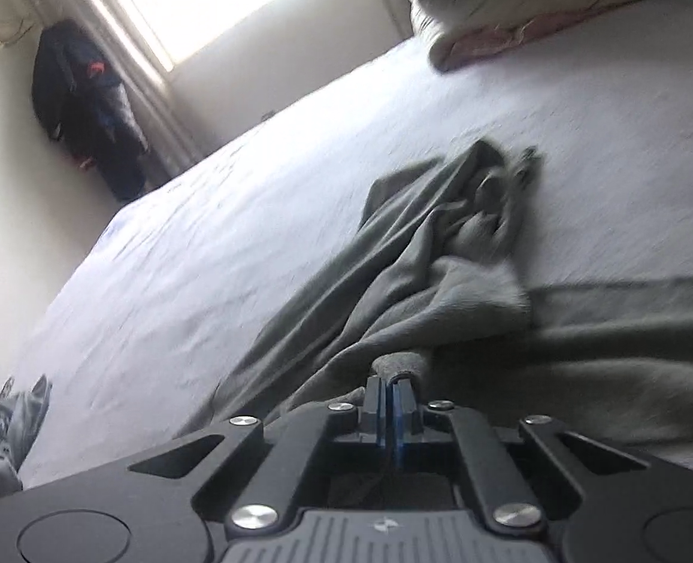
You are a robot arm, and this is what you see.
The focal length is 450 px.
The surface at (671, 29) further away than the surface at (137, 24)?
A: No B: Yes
A: No

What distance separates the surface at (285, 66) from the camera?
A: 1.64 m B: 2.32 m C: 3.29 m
B: 2.32 m

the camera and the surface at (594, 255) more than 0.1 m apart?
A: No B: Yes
B: Yes

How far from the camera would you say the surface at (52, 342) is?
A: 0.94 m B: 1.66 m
A: 0.94 m

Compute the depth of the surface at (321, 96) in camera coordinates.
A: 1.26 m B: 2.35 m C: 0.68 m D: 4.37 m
A: 1.26 m

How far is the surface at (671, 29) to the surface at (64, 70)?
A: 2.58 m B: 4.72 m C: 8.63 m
A: 2.58 m

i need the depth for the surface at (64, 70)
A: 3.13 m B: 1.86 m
B: 1.86 m

